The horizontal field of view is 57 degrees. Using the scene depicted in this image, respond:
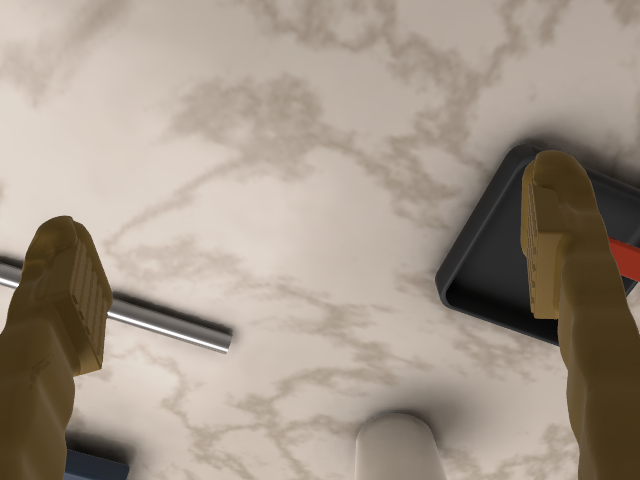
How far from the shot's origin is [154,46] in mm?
275

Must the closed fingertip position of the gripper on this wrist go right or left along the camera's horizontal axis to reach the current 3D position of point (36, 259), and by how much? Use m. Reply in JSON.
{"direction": "left", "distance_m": 0.073}

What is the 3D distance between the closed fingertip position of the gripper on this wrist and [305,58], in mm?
131

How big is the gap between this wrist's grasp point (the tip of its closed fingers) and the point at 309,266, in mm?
157

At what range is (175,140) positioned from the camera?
0.975 feet

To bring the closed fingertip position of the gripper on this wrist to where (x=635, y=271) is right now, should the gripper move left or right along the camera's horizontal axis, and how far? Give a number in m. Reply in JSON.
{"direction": "right", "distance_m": 0.152}

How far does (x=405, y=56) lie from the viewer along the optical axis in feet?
0.909

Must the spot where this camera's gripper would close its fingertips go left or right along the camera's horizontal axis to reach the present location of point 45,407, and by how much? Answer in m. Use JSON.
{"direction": "left", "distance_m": 0.051}

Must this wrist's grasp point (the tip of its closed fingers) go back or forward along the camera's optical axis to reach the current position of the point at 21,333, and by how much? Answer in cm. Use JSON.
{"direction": "back", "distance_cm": 4.7}

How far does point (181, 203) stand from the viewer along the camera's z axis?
31.4 cm

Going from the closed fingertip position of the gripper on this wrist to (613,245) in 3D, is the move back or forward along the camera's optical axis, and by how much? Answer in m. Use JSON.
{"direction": "forward", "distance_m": 0.092}

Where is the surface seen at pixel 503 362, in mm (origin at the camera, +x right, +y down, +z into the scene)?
(115, 77, 366)

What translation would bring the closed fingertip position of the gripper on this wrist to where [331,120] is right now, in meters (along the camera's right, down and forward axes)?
(0.010, -0.057, 0.115)

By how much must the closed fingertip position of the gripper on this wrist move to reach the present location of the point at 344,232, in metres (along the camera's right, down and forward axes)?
(0.017, -0.001, 0.146)

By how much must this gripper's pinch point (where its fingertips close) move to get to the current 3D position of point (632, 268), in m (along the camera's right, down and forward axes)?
(0.150, 0.016, 0.098)

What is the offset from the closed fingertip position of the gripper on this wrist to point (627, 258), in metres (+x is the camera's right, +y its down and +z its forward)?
(0.147, 0.011, 0.095)

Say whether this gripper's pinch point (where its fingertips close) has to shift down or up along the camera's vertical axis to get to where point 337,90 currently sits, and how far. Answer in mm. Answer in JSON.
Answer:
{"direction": "up", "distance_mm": 70}

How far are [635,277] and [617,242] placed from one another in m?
0.022
